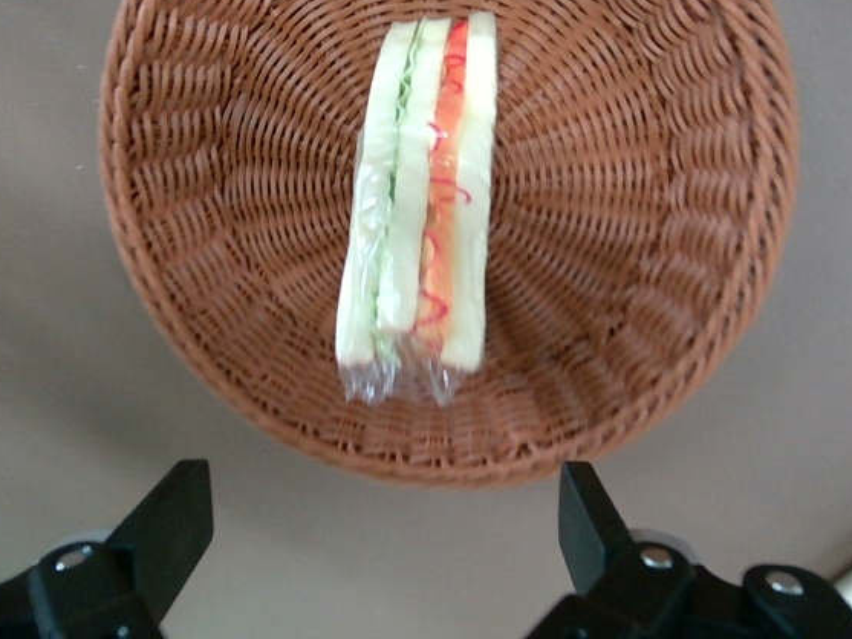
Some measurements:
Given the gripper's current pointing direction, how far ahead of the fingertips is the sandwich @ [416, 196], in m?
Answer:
0.054 m
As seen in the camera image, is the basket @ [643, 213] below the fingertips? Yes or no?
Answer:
no
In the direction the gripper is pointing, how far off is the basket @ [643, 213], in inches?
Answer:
5.1 in
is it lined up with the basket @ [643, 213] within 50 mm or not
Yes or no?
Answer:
no
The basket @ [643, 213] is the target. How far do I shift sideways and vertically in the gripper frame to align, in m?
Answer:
0.112 m to the right / 0.064 m up
